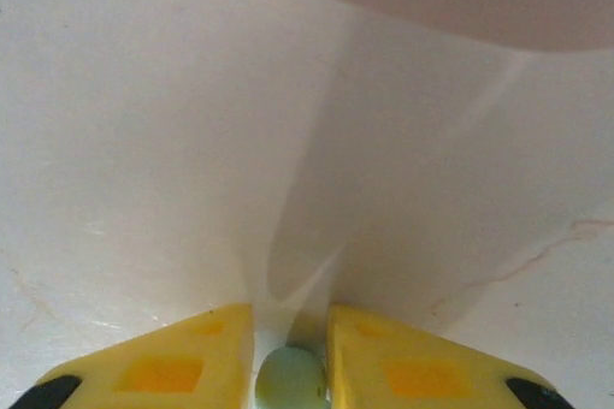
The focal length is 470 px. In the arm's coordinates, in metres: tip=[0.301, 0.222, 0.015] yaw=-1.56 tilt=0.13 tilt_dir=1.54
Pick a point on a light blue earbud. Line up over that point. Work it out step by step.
Light blue earbud: pixel (294, 398)
Going straight down, the gripper lands at: (291, 324)
Error right in the picture ≈ 0.002 m
Error up in the picture ≈ -0.008 m
Picture right, in the arm's axes = (cos(yaw), sin(yaw)) = (cos(-1.56), sin(-1.56)) = (0.011, -1.000)
Picture up, in the arm's axes = (-sin(yaw), cos(yaw)) = (1.000, 0.011)
Move = error right * picture right + error up * picture up = 0.002 * (0.011, -1.000) + (-0.008) * (1.000, 0.011) = (-0.008, -0.002) m
New position = tip + move = (0.301, 0.222) + (-0.008, -0.002) = (0.293, 0.220) m
Distance to move = sqrt((-0.008)^2 + (-0.002)^2) = 0.008 m
Lined up to begin with (within 0.02 m)? 0.008 < 0.02, so yes
